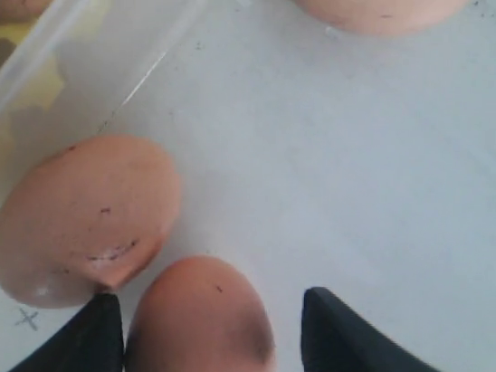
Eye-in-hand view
[request] gap between jaw tips and the brown egg at (201, 348)?
[reply] About 12 millimeters
